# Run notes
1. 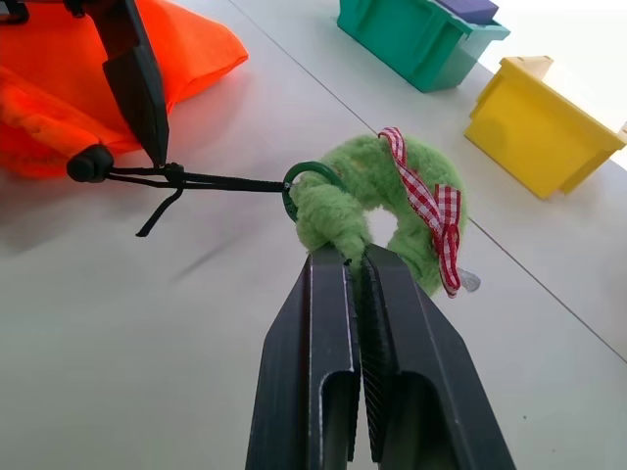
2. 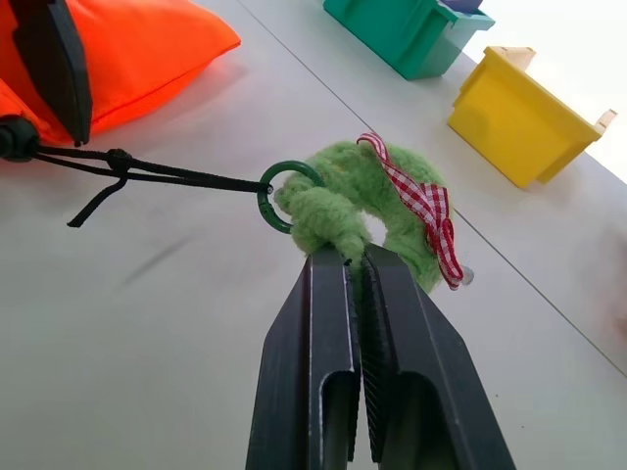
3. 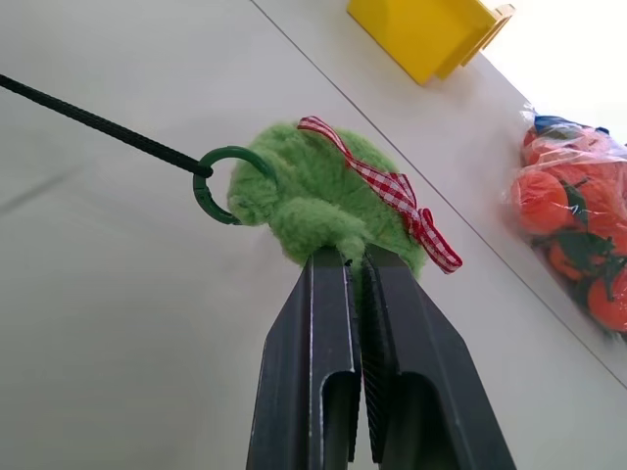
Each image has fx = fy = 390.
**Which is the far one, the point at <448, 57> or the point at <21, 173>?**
point at <448, 57>

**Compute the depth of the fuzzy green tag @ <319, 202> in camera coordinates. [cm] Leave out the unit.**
10.4

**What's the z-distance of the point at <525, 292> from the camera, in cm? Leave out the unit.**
26.1

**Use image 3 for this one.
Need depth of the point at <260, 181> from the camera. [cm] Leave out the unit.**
10.5

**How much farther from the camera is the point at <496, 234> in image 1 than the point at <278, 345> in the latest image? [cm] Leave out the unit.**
22.3

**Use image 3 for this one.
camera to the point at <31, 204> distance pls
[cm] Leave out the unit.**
11.9

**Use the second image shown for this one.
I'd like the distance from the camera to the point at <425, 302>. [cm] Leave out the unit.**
7.2

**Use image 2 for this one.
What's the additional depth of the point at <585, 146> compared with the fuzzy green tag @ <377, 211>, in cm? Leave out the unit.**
20.8

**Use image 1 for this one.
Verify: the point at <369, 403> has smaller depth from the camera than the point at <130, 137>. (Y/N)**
Y.

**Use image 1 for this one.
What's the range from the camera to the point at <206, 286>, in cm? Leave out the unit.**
16.4

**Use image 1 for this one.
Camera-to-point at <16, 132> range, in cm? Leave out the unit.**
15.5

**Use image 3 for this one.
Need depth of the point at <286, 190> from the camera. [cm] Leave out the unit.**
10.9

